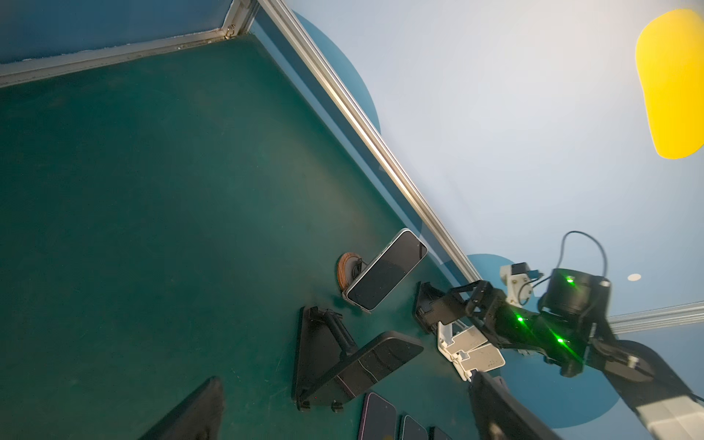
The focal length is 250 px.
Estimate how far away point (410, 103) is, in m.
0.509
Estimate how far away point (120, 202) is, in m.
0.240
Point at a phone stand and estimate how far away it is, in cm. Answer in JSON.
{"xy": [338, 370], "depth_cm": 25.5}
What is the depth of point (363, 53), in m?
0.478
